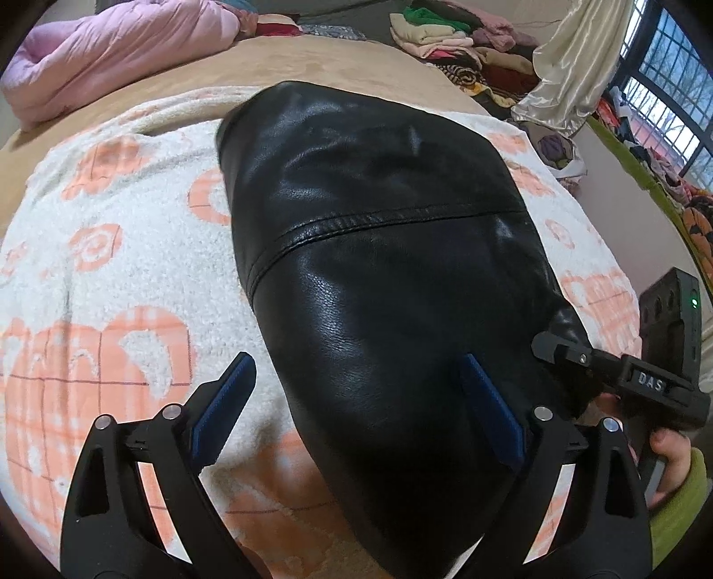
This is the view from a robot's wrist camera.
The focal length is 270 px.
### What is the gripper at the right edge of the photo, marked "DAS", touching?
The black leather-like item

### The folded black leather jacket at pixel (383, 249) closer than 0.2 m to the lens? (yes/no)
yes

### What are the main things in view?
A black leather-like item, a patterned towel or blanket, a pink puffy item, piled clothes, a curtain, a window and grippers

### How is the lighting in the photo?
Fairly bright, with daylight at the window

